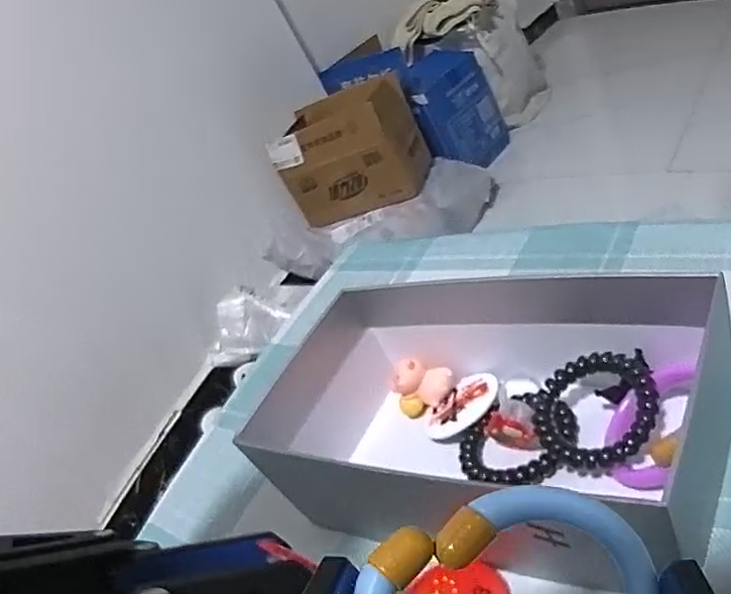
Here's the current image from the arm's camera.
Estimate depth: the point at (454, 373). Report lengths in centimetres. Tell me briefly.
Roughly 30.3 centimetres from the viewpoint.
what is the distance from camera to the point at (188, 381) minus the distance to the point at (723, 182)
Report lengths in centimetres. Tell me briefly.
18.8 centimetres.
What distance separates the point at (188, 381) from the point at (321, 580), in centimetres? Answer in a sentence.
My estimate is 116.5 centimetres.
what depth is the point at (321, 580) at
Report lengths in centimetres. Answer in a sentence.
I'd say 10.3 centimetres.
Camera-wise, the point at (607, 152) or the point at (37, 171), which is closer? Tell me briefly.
The point at (37, 171).
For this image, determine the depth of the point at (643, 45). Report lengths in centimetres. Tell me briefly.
Approximately 173.6 centimetres.
